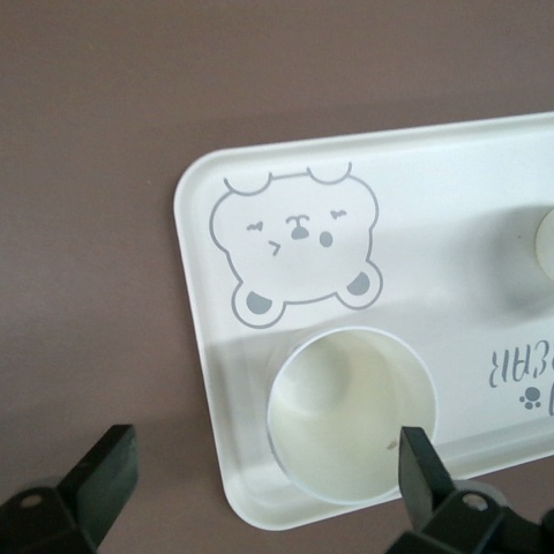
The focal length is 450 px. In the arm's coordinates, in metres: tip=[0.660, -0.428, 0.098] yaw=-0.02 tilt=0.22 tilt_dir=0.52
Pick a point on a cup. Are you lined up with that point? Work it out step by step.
Cup: pixel (350, 386)
Spot straight below the gripper: (247, 391)
Gap right in the picture ≈ 0.063 m
Gap up in the picture ≈ 0.000 m
Picture right, in the arm's axes = (cos(yaw), sin(yaw)) = (cos(-0.02), sin(-0.02)) = (1.000, -0.020)
Picture up, in the arm's axes = (-sin(yaw), cos(yaw)) = (0.020, 1.000)
Move = gap right · picture right + gap up · picture up = 0.063 · (1.000, -0.020) + 0.000 · (0.020, 1.000) = (0.063, -0.001) m
Target = tip + move = (0.660, -0.428) + (0.063, -0.001) = (0.723, -0.429) m
Distance to move = √(0.063² + (-0.001)²) = 0.063 m
Lined up (within 0.02 m)? 0.063 ≥ 0.02, so no
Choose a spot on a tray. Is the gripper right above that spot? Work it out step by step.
Tray: pixel (424, 216)
Spot straight below the gripper: (247, 391)
Gap right in the picture ≈ 0.114 m
Gap up in the picture ≈ 0.104 m
Picture right, in the arm's axes = (cos(yaw), sin(yaw)) = (cos(-0.02), sin(-0.02)) = (1.000, -0.020)
Picture up, in the arm's axes = (-sin(yaw), cos(yaw)) = (0.020, 1.000)
Move = gap right · picture right + gap up · picture up = 0.114 · (1.000, -0.020) + 0.104 · (0.020, 1.000) = (0.116, 0.102) m
Target = tip + move = (0.660, -0.428) + (0.116, 0.102) = (0.776, -0.326) m
Distance to move = √(0.116² + 0.102²) = 0.154 m
Lined up (within 0.02 m)? 0.154 ≥ 0.02, so no
